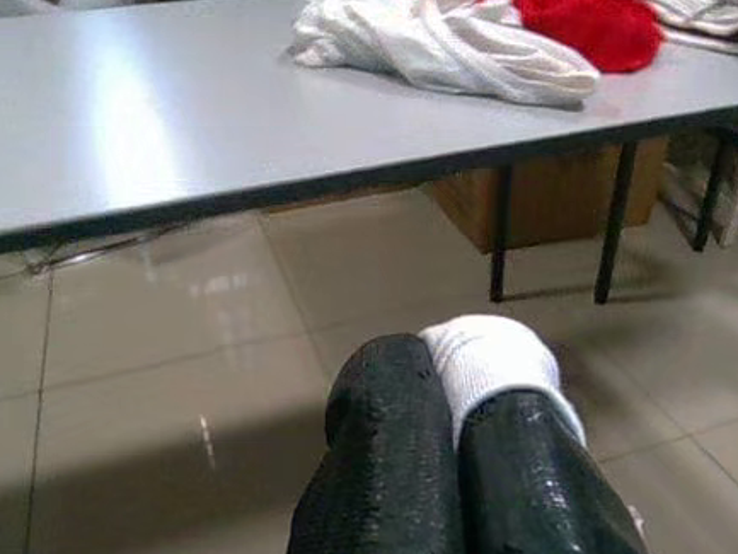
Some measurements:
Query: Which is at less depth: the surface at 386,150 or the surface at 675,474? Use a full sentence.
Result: Weighing the surface at 386,150 against the surface at 675,474 for camera distance, the nearer is the surface at 386,150.
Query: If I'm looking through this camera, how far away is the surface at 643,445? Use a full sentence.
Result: From the viewpoint of this photo, the surface at 643,445 is 114.6 centimetres away.
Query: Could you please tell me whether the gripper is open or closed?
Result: Closed, or nearly so
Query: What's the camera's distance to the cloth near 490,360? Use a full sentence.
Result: By my estimate, the cloth near 490,360 is 8.2 centimetres from the camera.
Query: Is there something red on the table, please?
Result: Yes, there is a red item on the table.
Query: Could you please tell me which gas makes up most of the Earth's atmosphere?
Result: Nitrogen
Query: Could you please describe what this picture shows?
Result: Two dark gripper fingers, with something white and ribbed on one of them, point over a tiled floor towards a pale table holding white and red fabric items.
